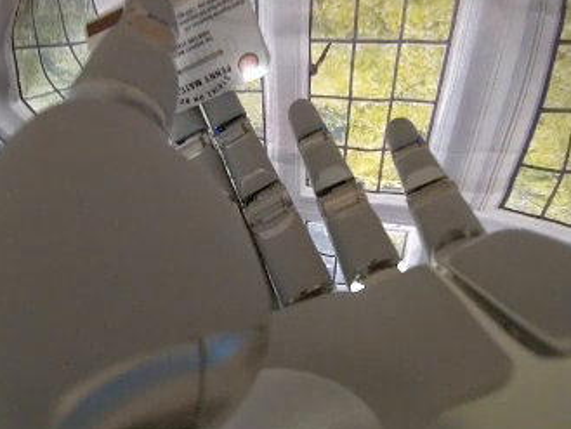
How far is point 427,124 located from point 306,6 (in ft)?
0.694

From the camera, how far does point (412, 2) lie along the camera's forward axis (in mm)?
448

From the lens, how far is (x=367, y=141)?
55.0 centimetres

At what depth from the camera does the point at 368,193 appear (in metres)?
0.602

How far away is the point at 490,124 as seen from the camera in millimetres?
509

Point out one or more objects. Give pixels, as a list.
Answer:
- box [210, 32]

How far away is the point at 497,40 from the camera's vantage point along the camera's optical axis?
0.462 m

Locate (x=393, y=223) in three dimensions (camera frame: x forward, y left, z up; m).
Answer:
(0.626, -0.169, -0.012)

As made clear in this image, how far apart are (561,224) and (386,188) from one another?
9.60 inches

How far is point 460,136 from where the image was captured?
0.524 meters

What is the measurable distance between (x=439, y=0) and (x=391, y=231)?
313 mm

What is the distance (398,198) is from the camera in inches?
23.54

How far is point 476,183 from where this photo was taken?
55.8 cm

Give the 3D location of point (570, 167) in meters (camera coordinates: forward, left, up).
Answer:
(0.538, -0.376, 0.058)
